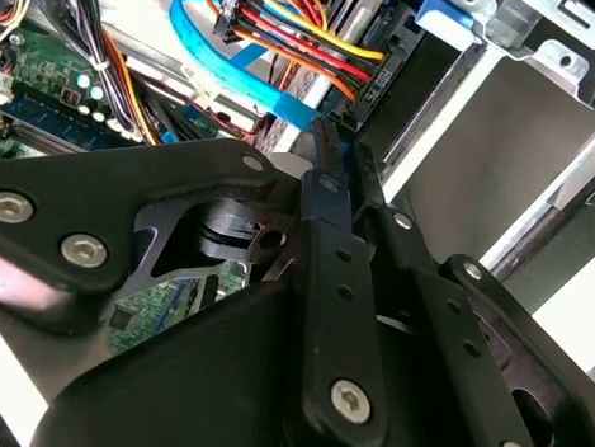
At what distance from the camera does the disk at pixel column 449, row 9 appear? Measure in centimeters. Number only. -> 13.6
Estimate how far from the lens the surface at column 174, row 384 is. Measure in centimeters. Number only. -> 6.7
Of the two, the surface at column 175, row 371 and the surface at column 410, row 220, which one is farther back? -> surface at column 410, row 220
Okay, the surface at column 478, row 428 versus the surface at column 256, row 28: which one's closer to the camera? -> surface at column 478, row 428
